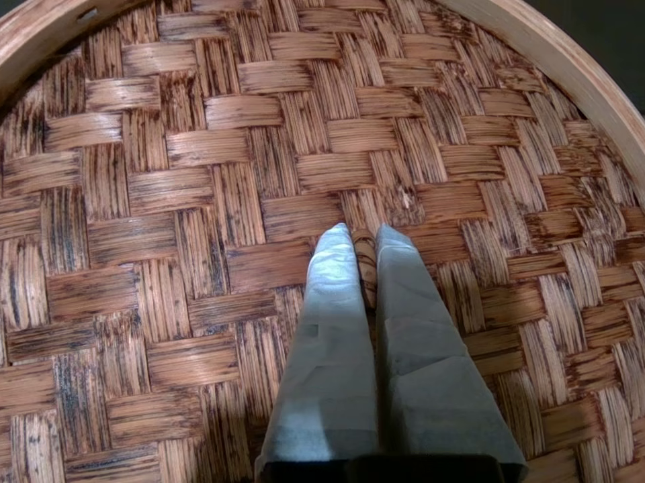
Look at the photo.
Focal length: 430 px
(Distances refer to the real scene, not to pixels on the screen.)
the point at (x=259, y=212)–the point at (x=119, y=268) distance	48 mm
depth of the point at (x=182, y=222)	142 mm
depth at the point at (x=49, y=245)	135 mm
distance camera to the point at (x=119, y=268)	137 mm
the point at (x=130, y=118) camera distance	148 mm
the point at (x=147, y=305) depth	135 mm
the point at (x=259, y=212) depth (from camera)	147 mm
